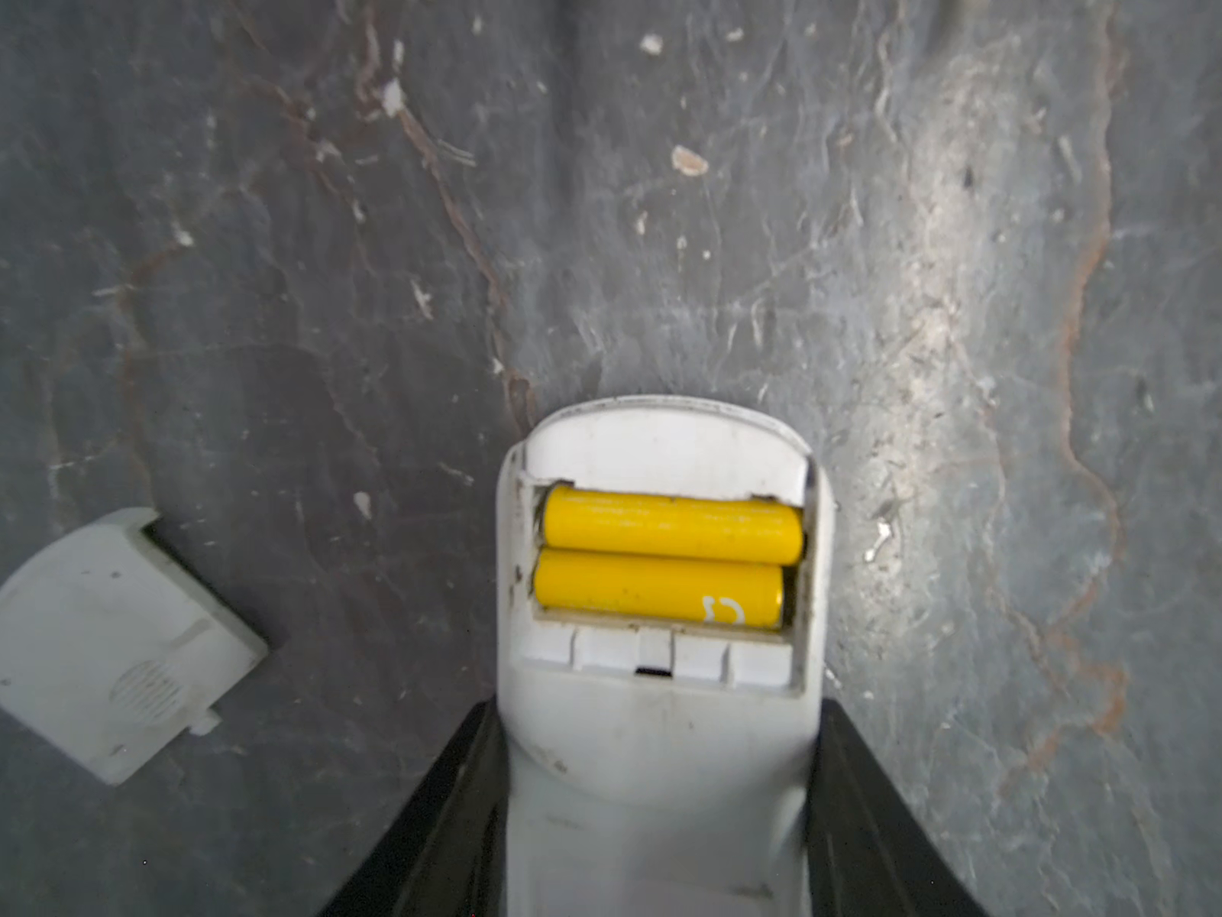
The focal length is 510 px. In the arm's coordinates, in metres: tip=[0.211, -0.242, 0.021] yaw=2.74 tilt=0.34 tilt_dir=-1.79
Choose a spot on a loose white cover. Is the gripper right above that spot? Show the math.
Loose white cover: pixel (112, 643)
Going straight down, the gripper lands at: (651, 740)
Offset right in the image ≈ -0.110 m
Offset up in the image ≈ 0.012 m
Image right, in the arm's axes = (cos(yaw), sin(yaw)) = (cos(2.74), sin(2.74)) = (-0.920, 0.391)
Image up, in the arm's axes = (-sin(yaw), cos(yaw)) = (-0.391, -0.920)
Move = offset right × image right + offset up × image up = -0.110 × (-0.920, 0.391) + 0.012 × (-0.391, -0.920) = (0.097, -0.054) m
Target = tip + move = (0.211, -0.242) + (0.097, -0.054) = (0.308, -0.296) m
Distance to move = √(0.097² + (-0.054)²) = 0.111 m
Lined up (within 0.02 m)? 0.111 ≥ 0.02, so no
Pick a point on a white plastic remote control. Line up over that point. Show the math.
White plastic remote control: pixel (658, 730)
Going straight down, the gripper lands at: (651, 740)
Offset right in the image ≈ 0.002 m
Offset up in the image ≈ 0.010 m
Image right, in the arm's axes = (cos(yaw), sin(yaw)) = (cos(2.74), sin(2.74)) = (-0.920, 0.391)
Image up, in the arm's axes = (-sin(yaw), cos(yaw)) = (-0.391, -0.920)
Move = offset right × image right + offset up × image up = 0.002 × (-0.920, 0.391) + 0.010 × (-0.391, -0.920) = (-0.006, -0.008) m
Target = tip + move = (0.211, -0.242) + (-0.006, -0.008) = (0.205, -0.250) m
Distance to move = √((-0.006)² + (-0.008)²) = 0.010 m
Lined up already (within 0.02 m)? 0.010 < 0.02, so yes
